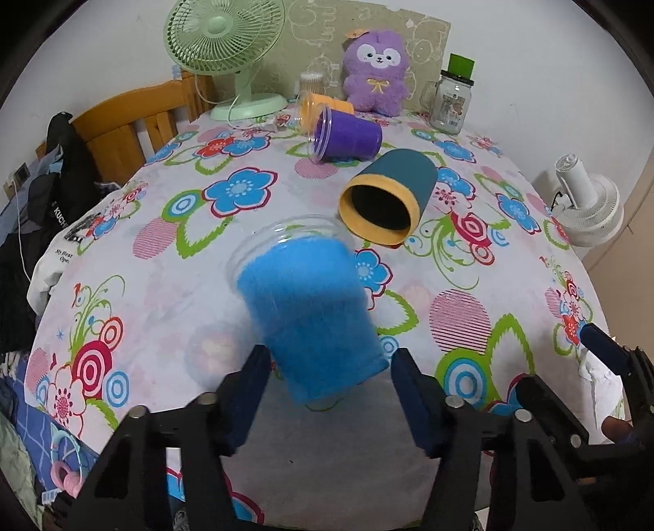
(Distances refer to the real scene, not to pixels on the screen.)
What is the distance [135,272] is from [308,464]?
212 mm

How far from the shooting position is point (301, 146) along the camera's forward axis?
315 mm

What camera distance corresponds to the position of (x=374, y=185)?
0.172 meters

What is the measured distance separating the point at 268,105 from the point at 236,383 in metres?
0.525

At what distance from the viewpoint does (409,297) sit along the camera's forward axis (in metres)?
0.184

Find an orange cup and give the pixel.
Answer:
(334,104)

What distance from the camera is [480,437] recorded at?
0.177 feet

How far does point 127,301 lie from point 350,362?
19.2cm

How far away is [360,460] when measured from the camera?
0.118m

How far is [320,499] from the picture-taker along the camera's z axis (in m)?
0.102

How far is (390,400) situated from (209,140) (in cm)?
44.2

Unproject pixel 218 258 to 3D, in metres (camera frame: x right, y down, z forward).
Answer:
(-0.092, -0.021, 0.195)

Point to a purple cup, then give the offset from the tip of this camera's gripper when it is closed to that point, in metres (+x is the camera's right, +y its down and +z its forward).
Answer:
(348,135), offset (0.022, -0.205, 0.120)

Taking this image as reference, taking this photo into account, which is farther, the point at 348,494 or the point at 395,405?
the point at 395,405

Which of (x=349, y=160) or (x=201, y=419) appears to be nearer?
(x=201, y=419)

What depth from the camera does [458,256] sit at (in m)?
0.212

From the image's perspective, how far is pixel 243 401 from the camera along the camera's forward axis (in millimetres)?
79

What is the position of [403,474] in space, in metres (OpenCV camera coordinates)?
(0.044, 0.112, 0.112)

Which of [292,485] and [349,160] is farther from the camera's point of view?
[349,160]

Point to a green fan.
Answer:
(223, 49)

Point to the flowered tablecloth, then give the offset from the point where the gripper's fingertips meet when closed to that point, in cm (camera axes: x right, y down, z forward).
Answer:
(172, 294), offset (-12.5, -2.7, 4.2)
